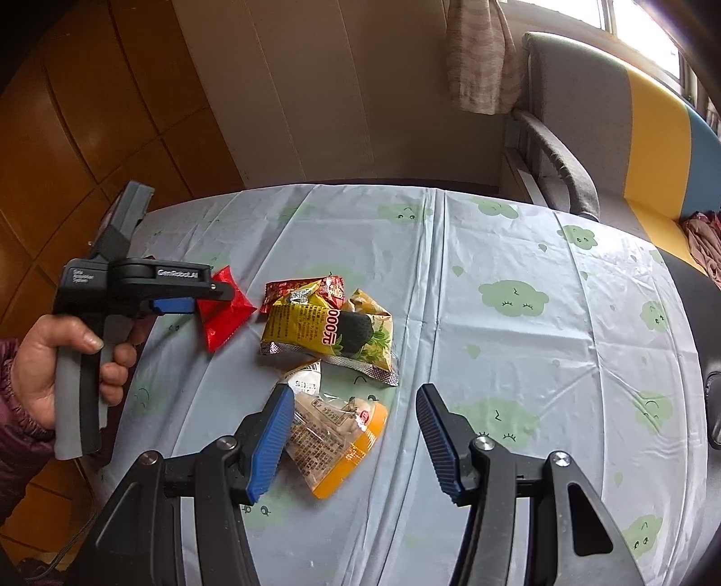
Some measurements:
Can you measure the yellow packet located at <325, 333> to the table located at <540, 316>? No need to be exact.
8 inches
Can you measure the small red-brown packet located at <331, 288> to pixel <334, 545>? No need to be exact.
8 inches
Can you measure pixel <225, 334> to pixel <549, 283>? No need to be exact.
13 inches
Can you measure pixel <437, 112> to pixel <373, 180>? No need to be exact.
19 inches
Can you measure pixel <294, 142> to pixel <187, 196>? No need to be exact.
23 inches
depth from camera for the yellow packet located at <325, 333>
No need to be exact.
8 inches
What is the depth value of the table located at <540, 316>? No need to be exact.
8 inches
